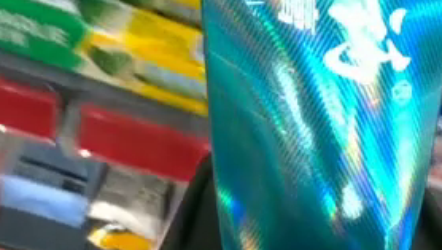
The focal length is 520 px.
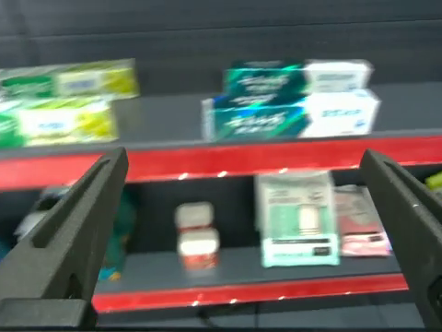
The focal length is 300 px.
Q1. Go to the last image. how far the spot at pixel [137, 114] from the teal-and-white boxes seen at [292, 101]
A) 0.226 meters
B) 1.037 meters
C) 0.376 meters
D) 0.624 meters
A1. A

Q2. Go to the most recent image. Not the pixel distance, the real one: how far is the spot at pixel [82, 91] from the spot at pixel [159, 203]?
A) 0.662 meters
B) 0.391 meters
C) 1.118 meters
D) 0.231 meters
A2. B

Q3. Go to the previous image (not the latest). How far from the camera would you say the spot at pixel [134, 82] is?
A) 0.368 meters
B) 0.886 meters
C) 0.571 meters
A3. A

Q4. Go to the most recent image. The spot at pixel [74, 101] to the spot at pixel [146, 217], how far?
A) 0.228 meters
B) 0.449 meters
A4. B

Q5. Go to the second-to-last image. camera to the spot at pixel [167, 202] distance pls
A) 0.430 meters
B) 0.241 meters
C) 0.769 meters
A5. C

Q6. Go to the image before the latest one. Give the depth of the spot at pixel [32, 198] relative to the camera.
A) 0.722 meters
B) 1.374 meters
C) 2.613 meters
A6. A

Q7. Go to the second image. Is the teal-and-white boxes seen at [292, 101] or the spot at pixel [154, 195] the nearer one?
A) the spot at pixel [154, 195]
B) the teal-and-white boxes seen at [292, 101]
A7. B

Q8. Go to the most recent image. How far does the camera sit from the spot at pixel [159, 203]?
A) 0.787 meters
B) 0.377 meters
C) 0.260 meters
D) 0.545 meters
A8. A

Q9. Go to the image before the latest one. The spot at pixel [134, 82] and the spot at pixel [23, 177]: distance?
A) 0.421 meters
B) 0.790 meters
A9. A

